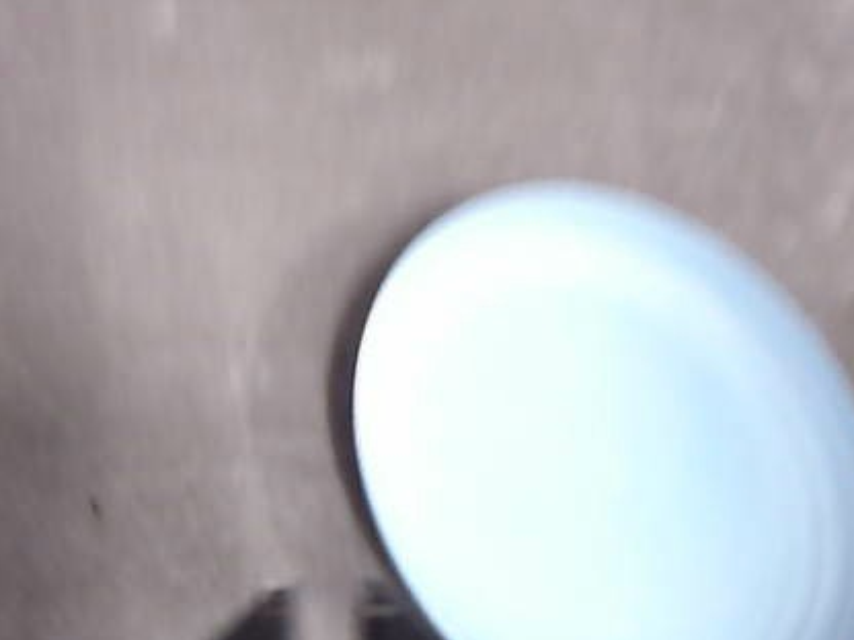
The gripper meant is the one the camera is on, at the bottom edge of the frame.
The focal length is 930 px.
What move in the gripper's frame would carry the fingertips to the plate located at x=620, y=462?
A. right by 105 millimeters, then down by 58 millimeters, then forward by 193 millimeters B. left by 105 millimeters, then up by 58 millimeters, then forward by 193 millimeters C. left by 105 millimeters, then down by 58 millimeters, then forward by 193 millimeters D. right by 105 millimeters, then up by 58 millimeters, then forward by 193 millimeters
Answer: A
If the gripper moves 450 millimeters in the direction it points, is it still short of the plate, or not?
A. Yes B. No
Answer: B
